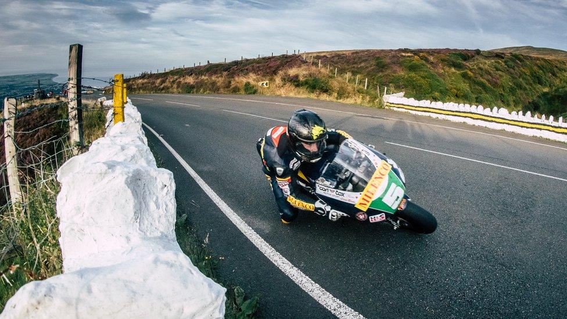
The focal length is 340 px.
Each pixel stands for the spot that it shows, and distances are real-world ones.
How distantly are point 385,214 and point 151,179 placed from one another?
261 centimetres

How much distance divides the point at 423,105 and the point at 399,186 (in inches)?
459

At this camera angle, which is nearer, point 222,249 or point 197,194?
point 222,249

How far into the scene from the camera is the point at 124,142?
4.09m

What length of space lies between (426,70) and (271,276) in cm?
2974

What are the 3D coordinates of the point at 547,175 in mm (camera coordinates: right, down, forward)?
(5187, 320, 6676)

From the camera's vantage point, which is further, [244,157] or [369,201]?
[244,157]

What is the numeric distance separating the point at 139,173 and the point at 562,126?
12533 mm

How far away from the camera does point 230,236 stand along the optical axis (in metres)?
4.53

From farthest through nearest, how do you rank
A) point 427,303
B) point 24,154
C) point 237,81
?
point 237,81 > point 24,154 > point 427,303

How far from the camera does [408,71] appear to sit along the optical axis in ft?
96.6

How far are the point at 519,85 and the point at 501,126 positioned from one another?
2785 cm

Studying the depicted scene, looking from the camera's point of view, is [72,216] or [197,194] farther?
[197,194]

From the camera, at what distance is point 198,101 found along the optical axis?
20.5m

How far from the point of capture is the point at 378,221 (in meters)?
4.03

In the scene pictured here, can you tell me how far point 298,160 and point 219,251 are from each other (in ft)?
5.02

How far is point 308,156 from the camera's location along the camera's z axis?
173 inches

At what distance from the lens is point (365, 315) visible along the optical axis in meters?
3.13

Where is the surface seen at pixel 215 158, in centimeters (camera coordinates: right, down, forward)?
(-161, -3, 806)

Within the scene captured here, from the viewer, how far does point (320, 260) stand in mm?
3992

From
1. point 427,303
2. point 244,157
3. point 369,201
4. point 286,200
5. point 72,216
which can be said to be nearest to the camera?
point 72,216

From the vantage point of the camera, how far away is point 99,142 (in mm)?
4055

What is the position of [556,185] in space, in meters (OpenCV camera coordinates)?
(4.96, 0.46, 6.18)
